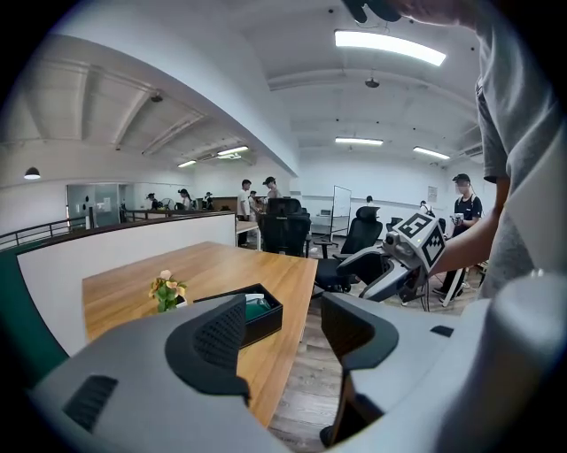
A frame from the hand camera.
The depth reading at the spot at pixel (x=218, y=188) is 5.7 meters.
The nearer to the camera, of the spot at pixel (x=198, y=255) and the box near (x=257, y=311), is the box near (x=257, y=311).
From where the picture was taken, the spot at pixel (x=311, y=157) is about 4.5 meters away.
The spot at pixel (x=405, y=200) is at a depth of 3.5 meters.
